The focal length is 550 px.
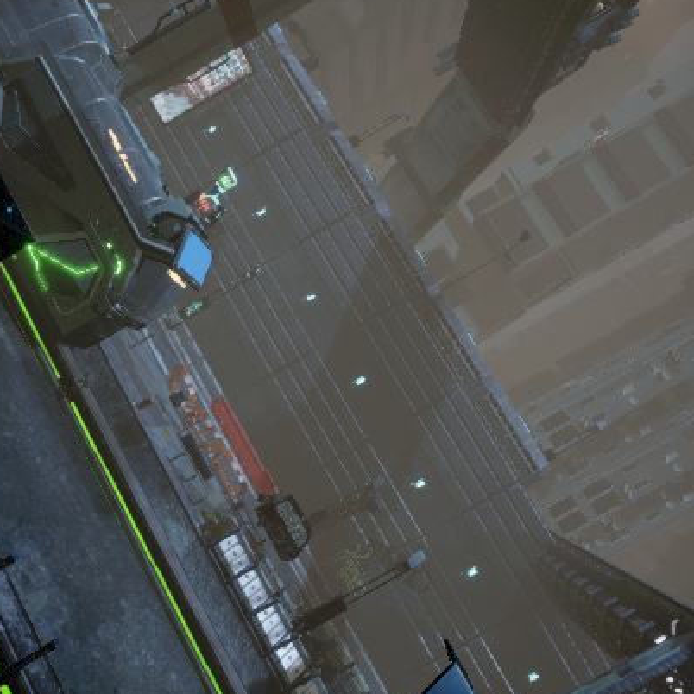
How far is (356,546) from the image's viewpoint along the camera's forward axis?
30.3 metres

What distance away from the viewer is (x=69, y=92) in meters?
16.5

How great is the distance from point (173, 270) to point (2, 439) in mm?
5972

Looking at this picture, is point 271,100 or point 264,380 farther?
point 271,100

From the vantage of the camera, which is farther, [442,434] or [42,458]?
[442,434]

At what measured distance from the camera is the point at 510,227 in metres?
50.3

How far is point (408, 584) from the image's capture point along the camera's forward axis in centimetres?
3000

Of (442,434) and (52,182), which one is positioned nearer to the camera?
(52,182)

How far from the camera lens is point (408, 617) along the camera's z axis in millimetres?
29771

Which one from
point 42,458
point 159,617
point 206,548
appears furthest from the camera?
point 206,548

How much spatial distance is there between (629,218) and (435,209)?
969 inches

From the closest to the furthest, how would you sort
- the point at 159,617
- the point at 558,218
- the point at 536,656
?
the point at 159,617 → the point at 536,656 → the point at 558,218

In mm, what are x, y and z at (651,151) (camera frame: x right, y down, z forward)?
(26198, -16836, 51014)

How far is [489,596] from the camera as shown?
30.1m

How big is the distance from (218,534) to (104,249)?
373 inches

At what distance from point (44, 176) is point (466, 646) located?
29629 mm

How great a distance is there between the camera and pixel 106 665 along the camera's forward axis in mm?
10788

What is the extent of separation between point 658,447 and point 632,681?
3195 cm

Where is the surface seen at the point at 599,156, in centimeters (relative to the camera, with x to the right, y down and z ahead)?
(2177, -1644, 5079)

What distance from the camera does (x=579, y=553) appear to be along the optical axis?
27.4m

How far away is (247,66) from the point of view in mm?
34665

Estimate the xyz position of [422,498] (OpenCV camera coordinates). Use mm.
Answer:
(4101, 8501, 30853)

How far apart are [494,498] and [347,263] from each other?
15.6 metres
